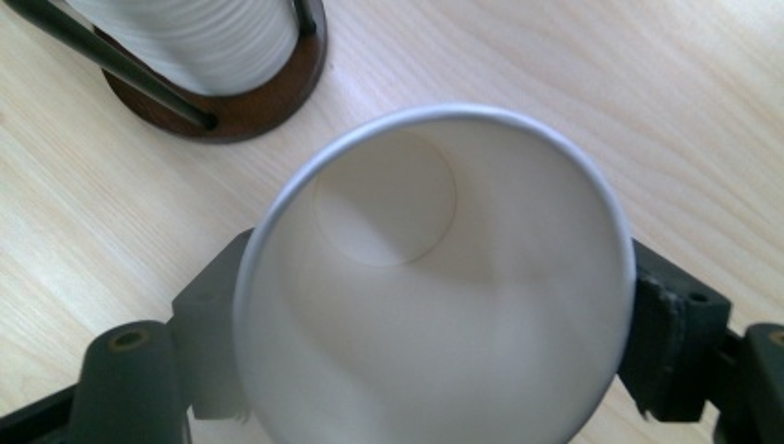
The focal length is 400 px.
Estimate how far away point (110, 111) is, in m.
0.195
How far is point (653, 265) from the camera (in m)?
0.077
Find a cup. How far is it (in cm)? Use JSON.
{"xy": [433, 296], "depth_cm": 13.3}
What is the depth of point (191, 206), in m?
0.195
